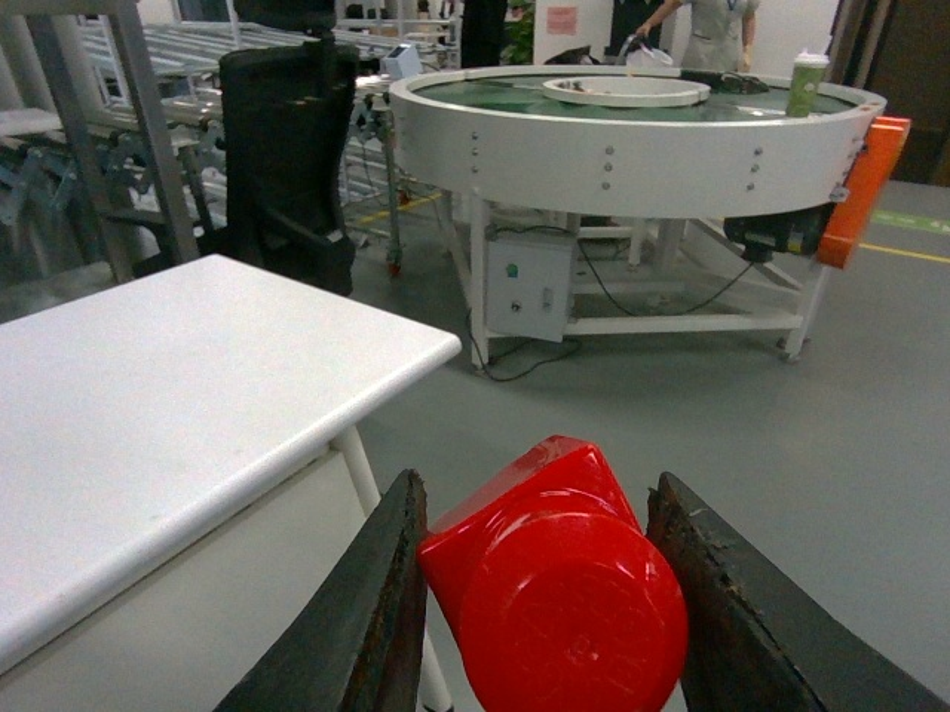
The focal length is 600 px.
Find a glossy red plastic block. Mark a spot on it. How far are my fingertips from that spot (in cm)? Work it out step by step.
Where the fingertips would meet: at (536, 506), depth ≈ 10.1 cm
Glossy red plastic block: at (561, 604), depth ≈ 6.9 cm
Forward = object depth - fingertip depth = 6.9 - 10.1 = -3.2 cm
Right of the fingertips ≈ 0.0 cm
Down from the fingertips ≈ 0.4 cm
Total distance = sqrt(forward^2 + right^2 + down^2) = sqrt((-3.2)^2 + 0.0^2 + 0.4^2) = 3.2 cm
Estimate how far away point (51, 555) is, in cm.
42.2
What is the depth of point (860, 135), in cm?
169.6
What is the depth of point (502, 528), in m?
0.080
